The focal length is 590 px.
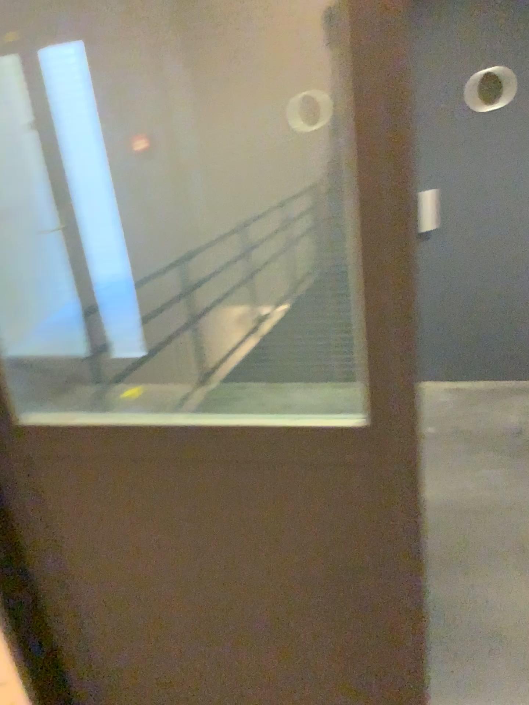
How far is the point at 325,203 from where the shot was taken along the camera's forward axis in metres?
0.92

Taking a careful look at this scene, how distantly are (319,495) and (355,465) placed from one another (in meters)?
0.10

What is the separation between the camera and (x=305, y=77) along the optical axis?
85 cm

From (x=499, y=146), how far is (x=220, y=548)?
2.59m

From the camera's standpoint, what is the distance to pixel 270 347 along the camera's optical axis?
1034 mm

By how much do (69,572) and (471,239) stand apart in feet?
8.50

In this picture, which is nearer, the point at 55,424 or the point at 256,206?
the point at 256,206

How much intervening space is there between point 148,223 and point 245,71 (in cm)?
29

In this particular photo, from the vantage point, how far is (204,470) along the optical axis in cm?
115

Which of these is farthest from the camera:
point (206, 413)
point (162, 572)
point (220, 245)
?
point (162, 572)

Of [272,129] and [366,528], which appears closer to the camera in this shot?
[272,129]

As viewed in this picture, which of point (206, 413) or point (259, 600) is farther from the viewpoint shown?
point (259, 600)

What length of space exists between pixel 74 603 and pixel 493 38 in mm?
2898

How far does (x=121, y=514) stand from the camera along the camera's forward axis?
1250 mm

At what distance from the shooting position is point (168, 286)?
1030mm

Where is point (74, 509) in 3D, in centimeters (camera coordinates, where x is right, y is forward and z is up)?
(-41, 127, -36)

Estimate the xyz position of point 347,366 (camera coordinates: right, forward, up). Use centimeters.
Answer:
(15, 103, -4)

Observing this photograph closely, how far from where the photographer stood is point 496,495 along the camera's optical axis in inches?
94.5

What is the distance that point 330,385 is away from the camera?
3.43 ft

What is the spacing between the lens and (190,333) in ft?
3.47

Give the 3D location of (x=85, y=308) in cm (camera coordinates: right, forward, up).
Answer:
(-32, 106, 7)

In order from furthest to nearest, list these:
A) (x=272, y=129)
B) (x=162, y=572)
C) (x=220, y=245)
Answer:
(x=162, y=572), (x=220, y=245), (x=272, y=129)

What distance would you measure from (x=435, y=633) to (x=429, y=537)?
530 millimetres
